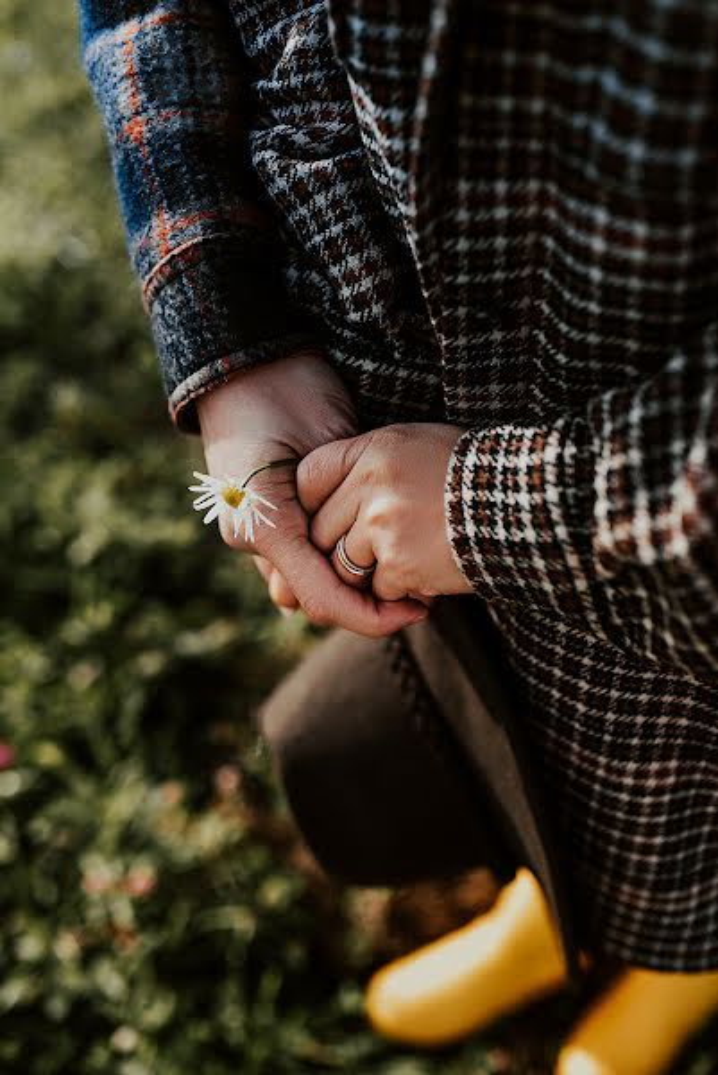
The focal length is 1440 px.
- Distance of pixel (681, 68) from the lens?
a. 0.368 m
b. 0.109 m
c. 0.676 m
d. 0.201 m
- c.
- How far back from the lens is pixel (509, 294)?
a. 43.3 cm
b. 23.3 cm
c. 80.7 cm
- c.
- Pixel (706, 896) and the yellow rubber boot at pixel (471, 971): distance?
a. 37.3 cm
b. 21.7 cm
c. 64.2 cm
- a.
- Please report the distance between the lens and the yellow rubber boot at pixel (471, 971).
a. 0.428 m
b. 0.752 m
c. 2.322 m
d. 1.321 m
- d.
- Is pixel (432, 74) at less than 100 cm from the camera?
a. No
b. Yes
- b.
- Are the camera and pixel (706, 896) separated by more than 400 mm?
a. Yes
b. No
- a.
